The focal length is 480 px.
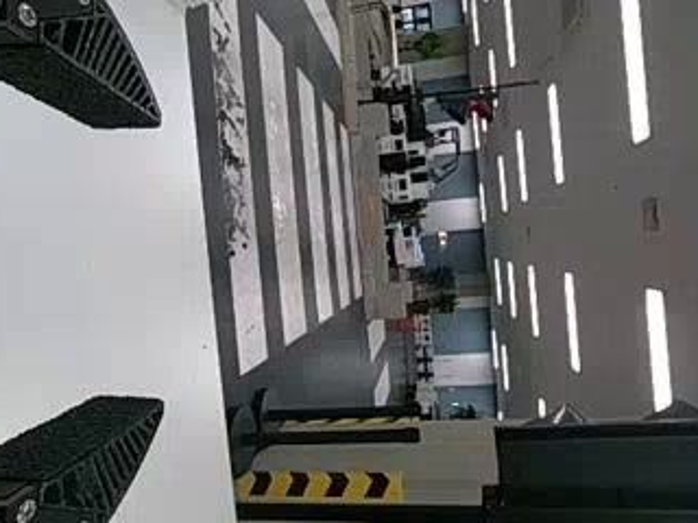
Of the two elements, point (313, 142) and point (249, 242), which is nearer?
point (249, 242)

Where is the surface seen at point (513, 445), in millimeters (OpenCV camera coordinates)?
(498, 559, 1445)

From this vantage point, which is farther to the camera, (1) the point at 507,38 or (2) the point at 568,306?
(1) the point at 507,38

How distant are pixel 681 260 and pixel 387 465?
8.301 ft

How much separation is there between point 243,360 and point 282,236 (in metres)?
1.062

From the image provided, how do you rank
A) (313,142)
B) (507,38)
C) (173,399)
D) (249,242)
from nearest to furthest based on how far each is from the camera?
1. (173,399)
2. (249,242)
3. (313,142)
4. (507,38)

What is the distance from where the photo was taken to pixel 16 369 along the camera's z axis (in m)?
0.317

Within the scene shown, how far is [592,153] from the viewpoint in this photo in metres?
4.903

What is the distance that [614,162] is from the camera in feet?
14.298

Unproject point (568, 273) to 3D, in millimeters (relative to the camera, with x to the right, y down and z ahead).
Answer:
(2805, 155, 6130)

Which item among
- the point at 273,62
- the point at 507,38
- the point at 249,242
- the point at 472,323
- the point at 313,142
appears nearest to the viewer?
the point at 249,242

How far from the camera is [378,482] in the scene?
7.116 ft

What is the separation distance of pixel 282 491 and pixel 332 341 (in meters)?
2.321

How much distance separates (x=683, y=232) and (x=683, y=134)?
65.4 cm

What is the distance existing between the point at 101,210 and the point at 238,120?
241.9cm

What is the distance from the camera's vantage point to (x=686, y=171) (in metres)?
3.151

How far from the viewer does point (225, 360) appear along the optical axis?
2286mm

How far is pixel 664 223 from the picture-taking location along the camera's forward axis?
138.42 inches

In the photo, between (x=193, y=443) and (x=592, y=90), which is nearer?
(x=193, y=443)

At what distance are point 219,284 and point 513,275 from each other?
8760 millimetres

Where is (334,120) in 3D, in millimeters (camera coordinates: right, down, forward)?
(-169, -1639, 5505)

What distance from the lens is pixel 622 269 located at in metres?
4.352

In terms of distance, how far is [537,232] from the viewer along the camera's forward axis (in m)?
7.639
